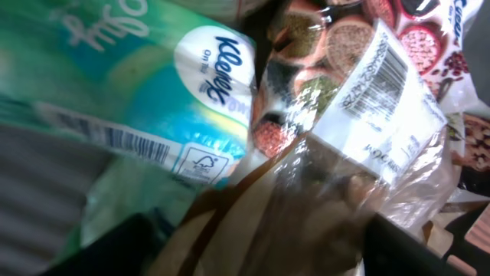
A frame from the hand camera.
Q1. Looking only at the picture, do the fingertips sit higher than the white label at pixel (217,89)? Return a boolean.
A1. false

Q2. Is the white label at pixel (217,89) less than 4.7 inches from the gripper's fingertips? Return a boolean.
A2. true

